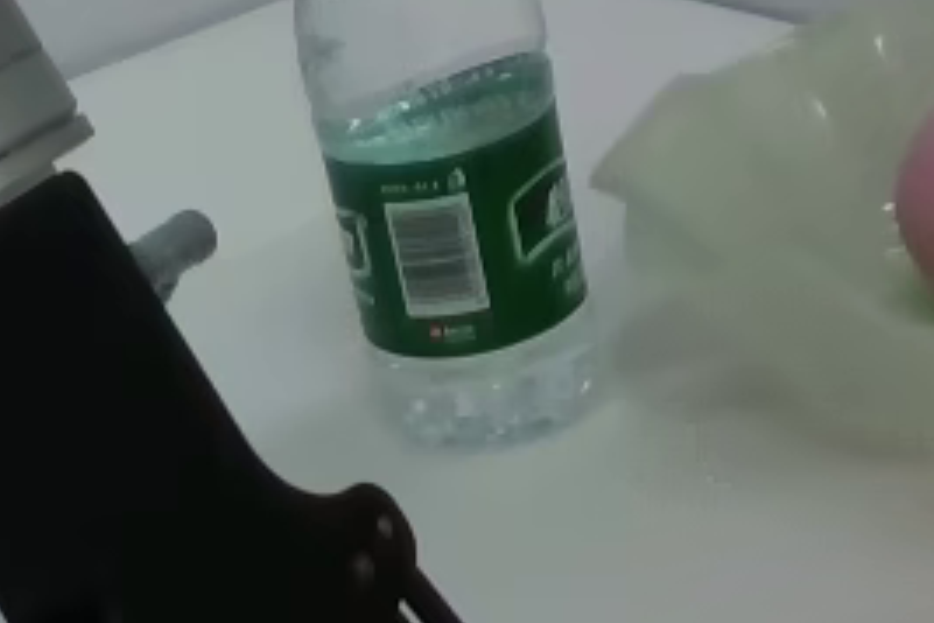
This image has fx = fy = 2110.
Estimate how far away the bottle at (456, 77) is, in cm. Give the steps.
Real span ≈ 5.7 cm
Edge pixels: (313, 106), (547, 60)
Apparent span = √((547 − 313)² + (106 − 60)²) = 238 px
Distance = focal length × real span ÷ apparent span = 2110 × 5.7 ÷ 238 = 50.5 cm
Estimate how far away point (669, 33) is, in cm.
79.2
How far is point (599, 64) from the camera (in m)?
0.779
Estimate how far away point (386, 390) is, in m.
0.556
